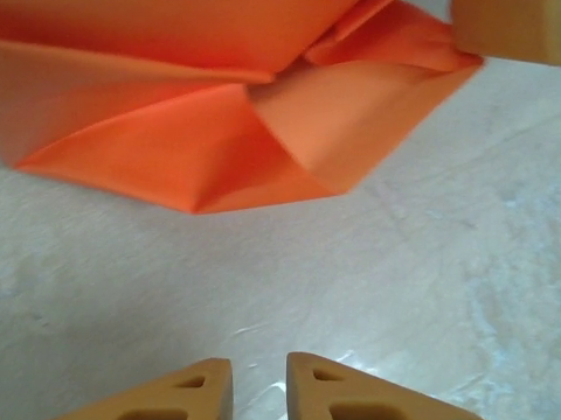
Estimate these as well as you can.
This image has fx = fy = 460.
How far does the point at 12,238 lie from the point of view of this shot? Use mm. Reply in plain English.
The range from the camera to the point at 12,238 is 104 millimetres.
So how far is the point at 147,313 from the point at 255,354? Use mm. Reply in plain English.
The straight-line distance between the point at 147,313 and the point at 255,354 is 32 millimetres.
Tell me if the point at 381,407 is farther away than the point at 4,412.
no
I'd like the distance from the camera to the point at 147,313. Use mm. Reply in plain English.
Measured from the camera, the point at 147,313 is 114 millimetres away.
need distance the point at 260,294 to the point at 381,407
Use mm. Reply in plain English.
The point at 260,294 and the point at 381,407 sit about 61 millimetres from each other.
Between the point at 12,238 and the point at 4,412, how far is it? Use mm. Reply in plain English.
Between the point at 4,412 and the point at 12,238, the distance is 39 millimetres.
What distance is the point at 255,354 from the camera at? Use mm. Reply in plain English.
The point at 255,354 sits 124 millimetres from the camera.
